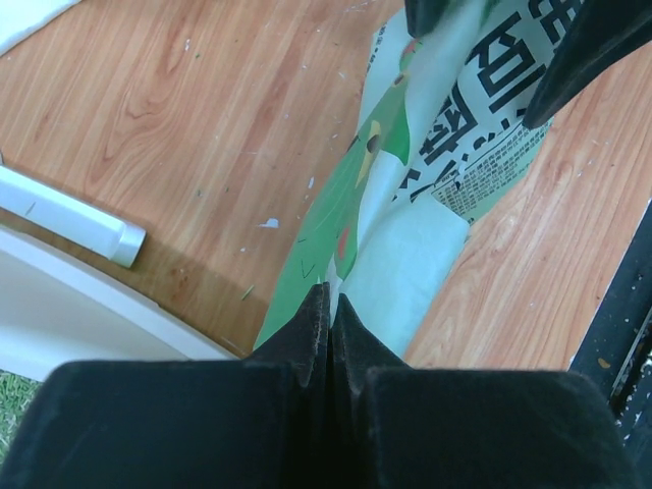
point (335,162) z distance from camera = 28.9 centimeters
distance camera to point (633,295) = 27.1 centimeters
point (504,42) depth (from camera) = 14.4 centimeters
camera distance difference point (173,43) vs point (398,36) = 12.5 centimeters
